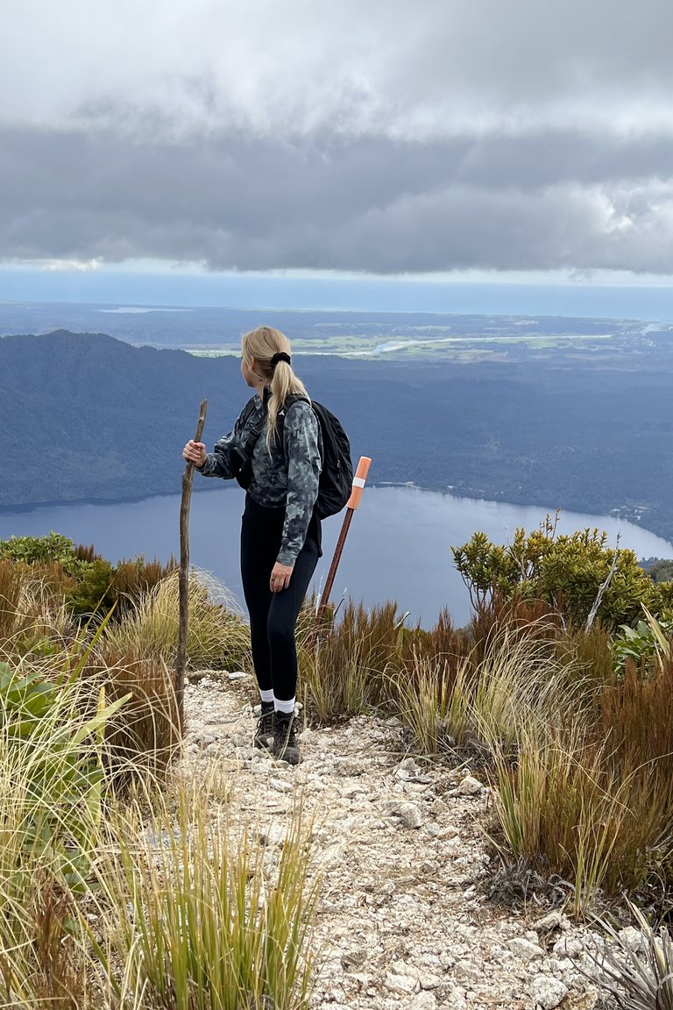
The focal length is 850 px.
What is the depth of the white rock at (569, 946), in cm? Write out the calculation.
Edge pixels: (552, 948), (583, 948)
Physical span ≈ 8.0 cm
Apparent span = 583 - 552 = 31 px
Distance = focal length × physical span / apparent span = 850 × 8.0 / 31 = 219.4 cm
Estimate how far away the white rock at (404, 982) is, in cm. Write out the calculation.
Edge pixels: (384, 981), (419, 986)
Physical span ≈ 8.7 cm
Apparent span = √((419 - 384)² + (986 - 981)²) = 35 px
Distance = focal length × physical span / apparent span = 850 × 8.7 / 35 = 211.3 cm
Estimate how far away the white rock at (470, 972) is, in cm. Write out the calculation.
Edge pixels: (454, 967), (483, 976)
Physical span ≈ 7.7 cm
Apparent span = √((483 - 454)² + (976 - 967)²) = 30 px
Distance = focal length × physical span / apparent span = 850 × 7.7 / 30 = 218.2 cm
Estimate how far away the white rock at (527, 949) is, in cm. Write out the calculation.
Edge pixels: (508, 940), (540, 958)
Physical span ≈ 9.5 cm
Apparent span = √((540 - 508)² + (958 - 940)²) = 37 px
Distance = focal length × physical span / apparent span = 850 × 9.5 / 37 = 218.2 cm
